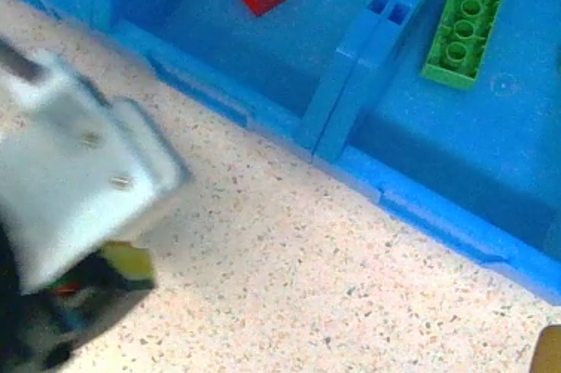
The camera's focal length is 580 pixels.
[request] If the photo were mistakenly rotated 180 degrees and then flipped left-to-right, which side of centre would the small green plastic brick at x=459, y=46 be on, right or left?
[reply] Right
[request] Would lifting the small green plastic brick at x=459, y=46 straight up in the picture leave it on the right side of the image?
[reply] Yes
